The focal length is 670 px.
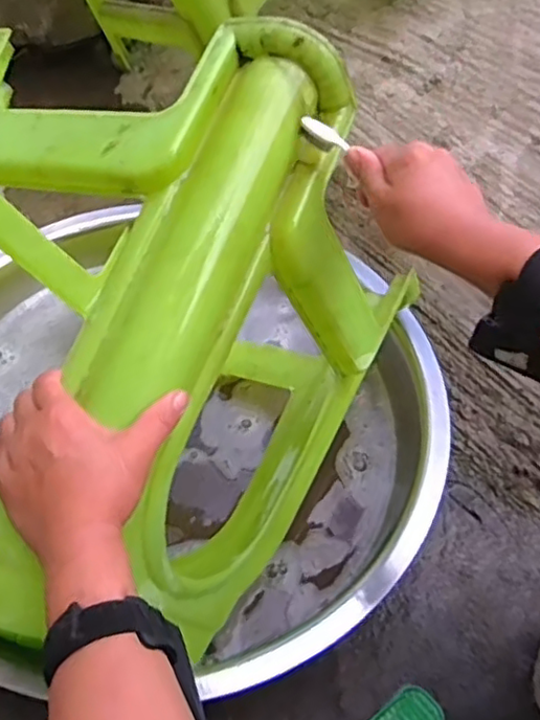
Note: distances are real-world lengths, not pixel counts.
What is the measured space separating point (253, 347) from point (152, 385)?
1.341 ft

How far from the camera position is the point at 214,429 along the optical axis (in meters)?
0.832

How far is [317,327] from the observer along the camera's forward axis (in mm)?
618

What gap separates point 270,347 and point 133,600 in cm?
52.1

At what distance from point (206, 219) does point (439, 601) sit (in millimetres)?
530

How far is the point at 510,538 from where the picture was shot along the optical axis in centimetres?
82.3

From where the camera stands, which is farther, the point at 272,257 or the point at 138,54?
the point at 138,54

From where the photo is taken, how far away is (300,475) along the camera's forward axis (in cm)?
70.7

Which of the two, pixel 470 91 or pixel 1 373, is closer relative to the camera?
pixel 1 373

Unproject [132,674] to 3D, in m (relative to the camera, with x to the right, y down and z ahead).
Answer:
(-0.068, 0.155, 0.328)

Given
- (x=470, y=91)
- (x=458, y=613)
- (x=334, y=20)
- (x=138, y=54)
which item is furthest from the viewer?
(x=138, y=54)

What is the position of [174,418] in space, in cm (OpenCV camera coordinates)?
(-6.5, 3.9, 45.1)

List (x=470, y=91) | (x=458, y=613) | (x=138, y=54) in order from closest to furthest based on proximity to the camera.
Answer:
(x=458, y=613) < (x=470, y=91) < (x=138, y=54)

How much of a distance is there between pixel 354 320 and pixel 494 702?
16.49 inches

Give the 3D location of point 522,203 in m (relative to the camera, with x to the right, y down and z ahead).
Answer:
(0.373, -0.231, 1.004)

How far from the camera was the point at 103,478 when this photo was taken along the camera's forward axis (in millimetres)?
410

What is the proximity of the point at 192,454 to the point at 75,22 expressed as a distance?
1030mm

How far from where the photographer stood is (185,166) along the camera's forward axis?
1.656 feet

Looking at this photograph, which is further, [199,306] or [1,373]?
[1,373]

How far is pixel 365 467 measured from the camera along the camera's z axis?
0.797m

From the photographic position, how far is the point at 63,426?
16.55 inches

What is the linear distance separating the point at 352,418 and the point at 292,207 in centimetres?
38.9

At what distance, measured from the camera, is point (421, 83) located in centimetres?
112.9
